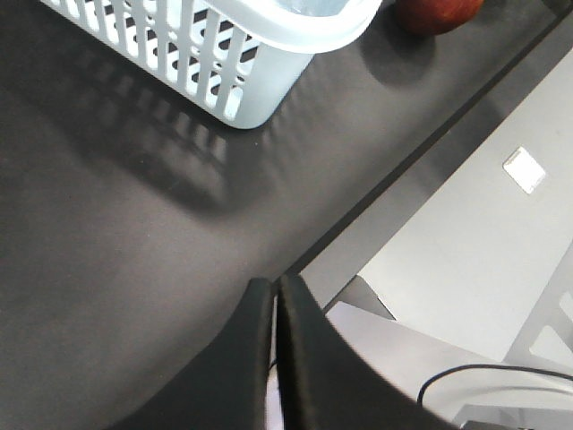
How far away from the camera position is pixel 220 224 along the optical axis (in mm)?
320

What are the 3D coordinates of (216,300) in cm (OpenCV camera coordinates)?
(-4.0, 7.1, 29.8)

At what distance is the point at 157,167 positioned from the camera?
1.075 feet

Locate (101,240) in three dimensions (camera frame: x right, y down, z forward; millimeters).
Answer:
(-115, 30, 295)

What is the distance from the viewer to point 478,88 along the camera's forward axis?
0.439 metres

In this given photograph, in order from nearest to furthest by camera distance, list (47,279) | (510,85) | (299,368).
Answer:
(299,368) < (47,279) < (510,85)

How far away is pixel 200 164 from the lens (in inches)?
13.26

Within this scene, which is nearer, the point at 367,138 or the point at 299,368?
the point at 299,368

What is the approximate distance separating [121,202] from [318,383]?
0.875 feet

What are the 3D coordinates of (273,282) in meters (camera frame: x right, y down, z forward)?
(-0.002, 0.062, 0.313)

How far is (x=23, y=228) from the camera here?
0.941 ft

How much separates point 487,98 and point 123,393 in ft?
1.074

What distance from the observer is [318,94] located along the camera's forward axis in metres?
0.390

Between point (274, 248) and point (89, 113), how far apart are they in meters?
0.169

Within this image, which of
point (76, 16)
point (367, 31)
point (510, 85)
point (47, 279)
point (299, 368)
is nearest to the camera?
point (299, 368)

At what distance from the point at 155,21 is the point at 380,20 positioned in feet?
0.845

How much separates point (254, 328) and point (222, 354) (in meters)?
0.011

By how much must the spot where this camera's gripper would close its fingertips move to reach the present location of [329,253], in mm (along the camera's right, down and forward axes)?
(33, 6, 153)

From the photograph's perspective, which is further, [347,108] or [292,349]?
[347,108]

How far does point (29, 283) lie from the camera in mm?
274

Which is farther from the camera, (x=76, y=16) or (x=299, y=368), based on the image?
(x=76, y=16)

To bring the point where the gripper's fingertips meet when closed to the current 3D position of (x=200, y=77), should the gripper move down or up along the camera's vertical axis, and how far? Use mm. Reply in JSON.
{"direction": "up", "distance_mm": 109}

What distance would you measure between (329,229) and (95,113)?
0.196m

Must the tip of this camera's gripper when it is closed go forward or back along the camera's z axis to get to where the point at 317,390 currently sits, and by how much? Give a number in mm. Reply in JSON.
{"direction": "back", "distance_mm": 52}

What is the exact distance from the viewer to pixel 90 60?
1.131 feet

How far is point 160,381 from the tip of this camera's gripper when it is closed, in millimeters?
185

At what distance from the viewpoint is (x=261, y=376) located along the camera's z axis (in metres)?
0.073
